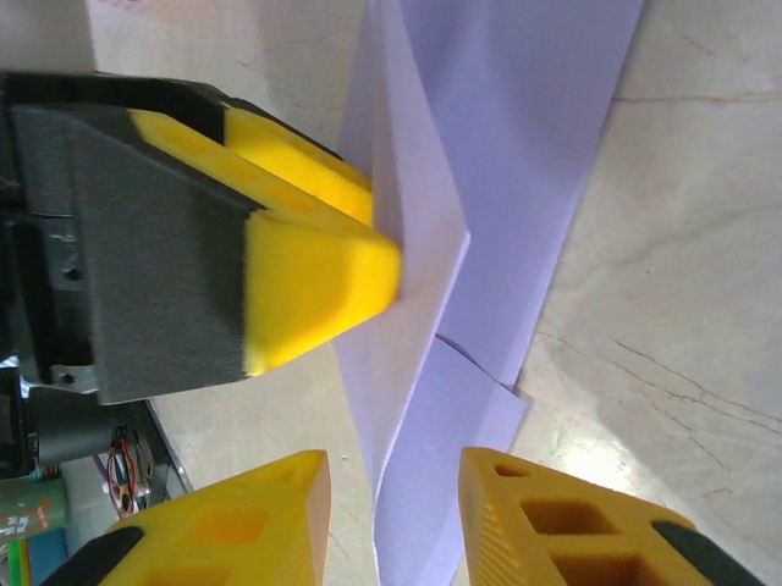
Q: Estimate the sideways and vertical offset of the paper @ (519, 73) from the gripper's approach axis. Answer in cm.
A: right by 3.0 cm and up by 7.0 cm
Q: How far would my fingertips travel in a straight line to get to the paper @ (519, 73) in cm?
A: ~9.5 cm
